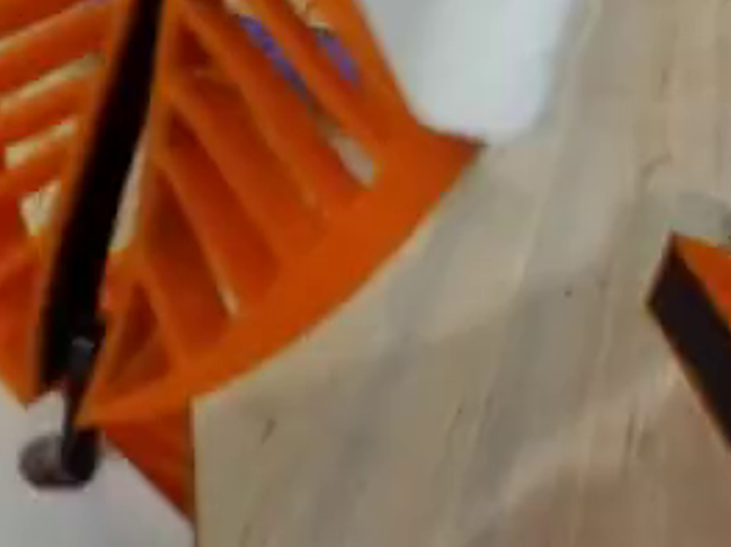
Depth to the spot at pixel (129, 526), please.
approx. 12.8 cm
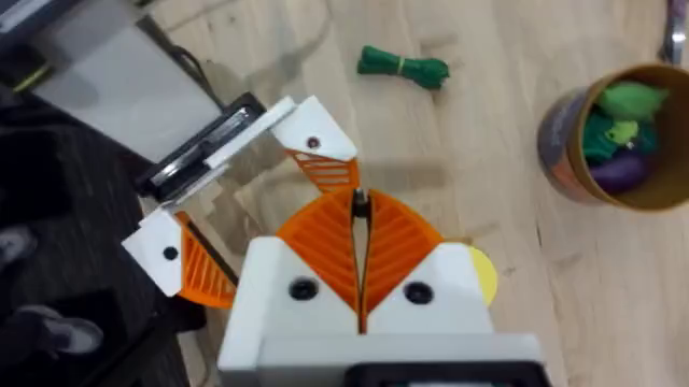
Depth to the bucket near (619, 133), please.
approx. 41.6 cm
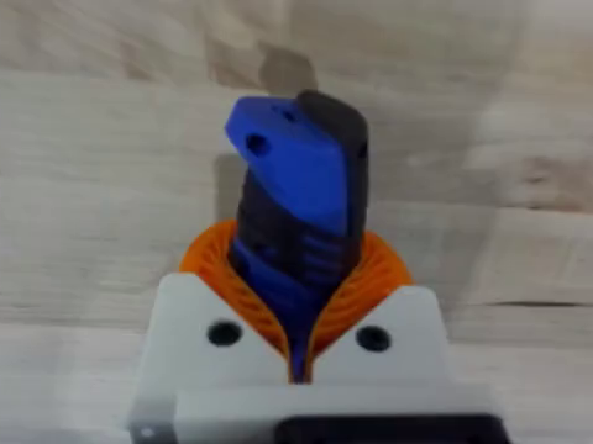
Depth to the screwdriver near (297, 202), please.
approx. 14.3 cm
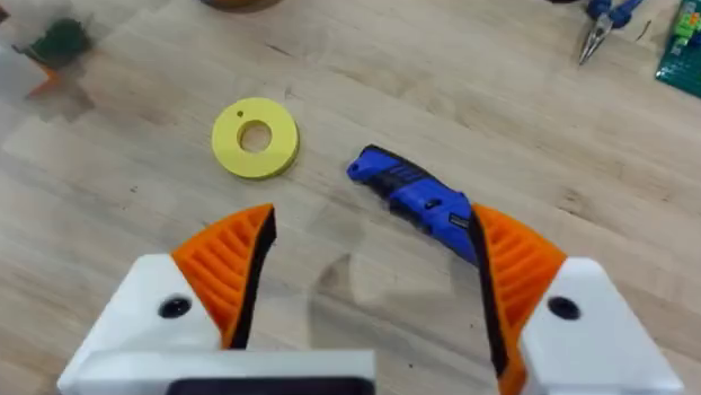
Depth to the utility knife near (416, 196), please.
approx. 40.1 cm
